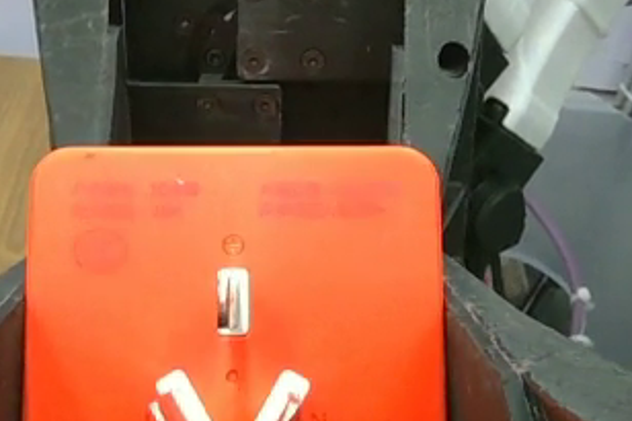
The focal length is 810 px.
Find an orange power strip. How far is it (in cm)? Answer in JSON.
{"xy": [237, 309], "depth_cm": 11.6}
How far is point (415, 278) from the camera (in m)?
0.12
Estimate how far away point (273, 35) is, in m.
0.20
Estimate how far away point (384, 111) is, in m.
0.20
